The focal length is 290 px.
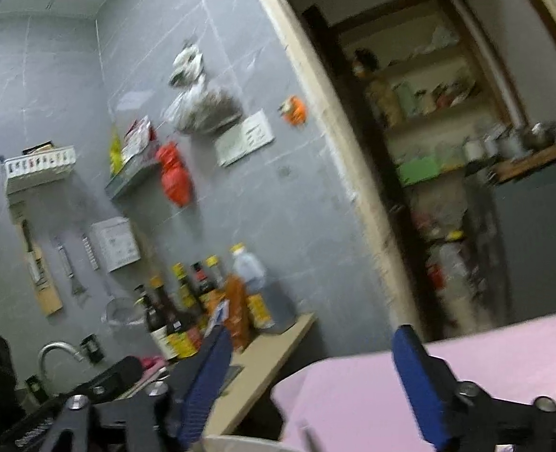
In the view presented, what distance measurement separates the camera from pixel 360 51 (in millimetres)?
1665

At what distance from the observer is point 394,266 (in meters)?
0.665

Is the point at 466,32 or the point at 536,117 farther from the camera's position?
the point at 466,32

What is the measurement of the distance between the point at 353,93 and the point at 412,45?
29.32 inches

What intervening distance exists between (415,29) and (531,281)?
1.721 meters

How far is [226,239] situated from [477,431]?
2.713 feet

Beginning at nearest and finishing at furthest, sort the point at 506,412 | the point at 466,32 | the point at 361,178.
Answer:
the point at 506,412
the point at 361,178
the point at 466,32

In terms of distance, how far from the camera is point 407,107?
163.1cm

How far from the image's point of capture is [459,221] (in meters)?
1.615

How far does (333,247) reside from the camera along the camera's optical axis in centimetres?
70.5

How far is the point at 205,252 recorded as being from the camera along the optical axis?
904mm

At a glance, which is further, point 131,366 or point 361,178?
point 361,178

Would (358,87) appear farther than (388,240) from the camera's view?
Yes

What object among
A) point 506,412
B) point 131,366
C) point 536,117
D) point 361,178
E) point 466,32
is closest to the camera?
point 506,412

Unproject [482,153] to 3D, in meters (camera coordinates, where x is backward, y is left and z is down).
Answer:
(-1.418, -1.214, -0.474)

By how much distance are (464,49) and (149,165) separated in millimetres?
1896

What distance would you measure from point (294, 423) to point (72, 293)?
2.462 feet

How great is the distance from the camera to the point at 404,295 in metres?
0.666

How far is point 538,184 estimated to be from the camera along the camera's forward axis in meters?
0.684

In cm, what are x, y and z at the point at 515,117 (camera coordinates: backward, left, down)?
(-121.9, -136.4, -69.6)

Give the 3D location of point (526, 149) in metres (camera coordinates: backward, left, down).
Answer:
(-0.833, -0.982, -0.348)

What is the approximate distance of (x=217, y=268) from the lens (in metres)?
0.869

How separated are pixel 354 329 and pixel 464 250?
1.101 meters
